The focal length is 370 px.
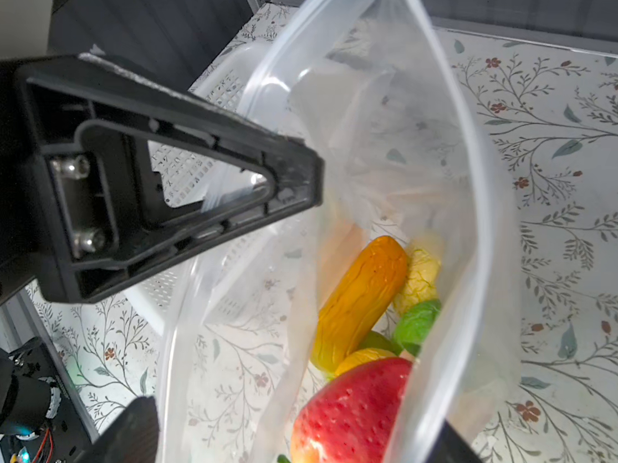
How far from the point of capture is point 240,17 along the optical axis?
2.609ft

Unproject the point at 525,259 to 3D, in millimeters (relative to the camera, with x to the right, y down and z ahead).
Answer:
(212, 24, 392)

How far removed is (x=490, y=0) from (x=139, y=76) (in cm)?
59.7

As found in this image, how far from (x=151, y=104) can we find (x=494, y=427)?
1.207ft

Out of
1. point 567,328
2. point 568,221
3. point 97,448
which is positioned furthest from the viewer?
point 568,221

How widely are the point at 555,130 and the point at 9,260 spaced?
1.673 feet

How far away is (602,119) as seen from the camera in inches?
16.87

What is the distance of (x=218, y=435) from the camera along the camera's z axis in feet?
1.341

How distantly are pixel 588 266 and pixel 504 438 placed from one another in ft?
0.549

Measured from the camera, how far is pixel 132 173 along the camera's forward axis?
0.384 feet

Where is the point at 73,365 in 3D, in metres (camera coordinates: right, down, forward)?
(-0.332, 0.175, 0.513)

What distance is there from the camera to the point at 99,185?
10.5 cm

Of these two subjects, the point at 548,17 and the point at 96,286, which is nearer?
the point at 96,286

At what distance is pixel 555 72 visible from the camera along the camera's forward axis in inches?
18.61

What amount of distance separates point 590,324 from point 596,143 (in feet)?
0.615

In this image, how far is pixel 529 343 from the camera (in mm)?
364

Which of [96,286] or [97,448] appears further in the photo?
[96,286]

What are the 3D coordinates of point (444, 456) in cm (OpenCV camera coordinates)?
(2.6, 4.1, 7.8)

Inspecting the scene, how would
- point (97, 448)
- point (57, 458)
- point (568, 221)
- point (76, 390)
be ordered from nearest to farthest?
point (97, 448)
point (568, 221)
point (57, 458)
point (76, 390)

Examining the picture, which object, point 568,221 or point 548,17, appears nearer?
point 568,221

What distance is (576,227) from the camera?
390mm

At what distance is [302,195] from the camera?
11.2 cm

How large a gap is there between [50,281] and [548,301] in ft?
1.311
